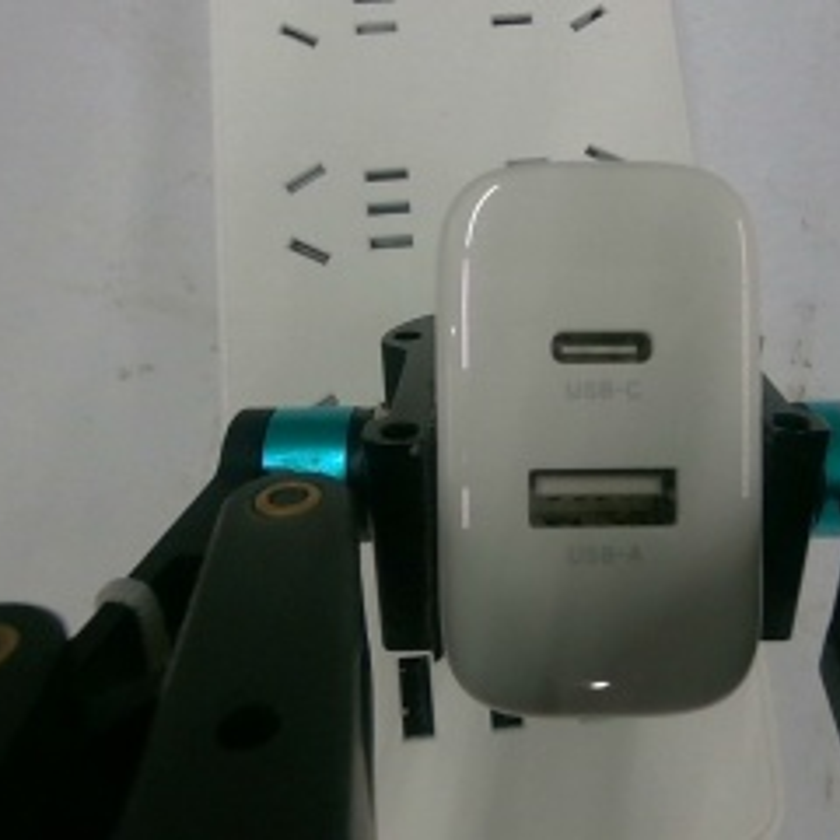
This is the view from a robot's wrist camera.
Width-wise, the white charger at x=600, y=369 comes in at 3.3 cm.
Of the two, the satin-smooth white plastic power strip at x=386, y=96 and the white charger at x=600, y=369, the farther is the satin-smooth white plastic power strip.
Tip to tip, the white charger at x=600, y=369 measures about 5.7 cm.
